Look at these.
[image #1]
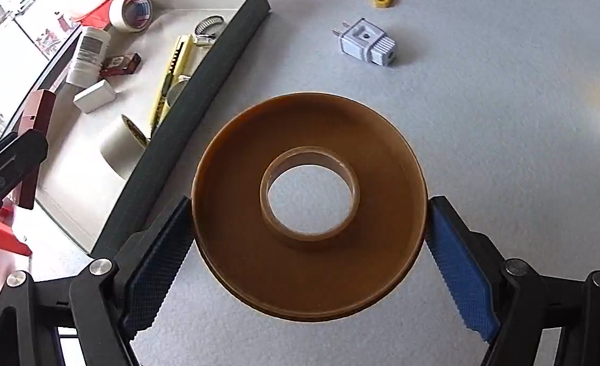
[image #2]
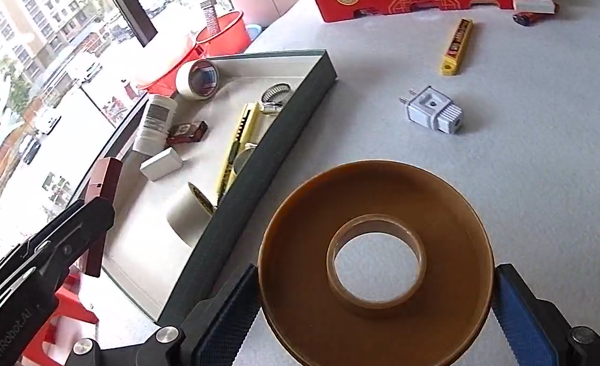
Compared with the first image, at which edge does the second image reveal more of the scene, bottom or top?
top
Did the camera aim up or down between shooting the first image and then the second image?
up
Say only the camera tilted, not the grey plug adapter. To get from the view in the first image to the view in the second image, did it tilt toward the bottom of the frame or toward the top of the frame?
toward the top of the frame
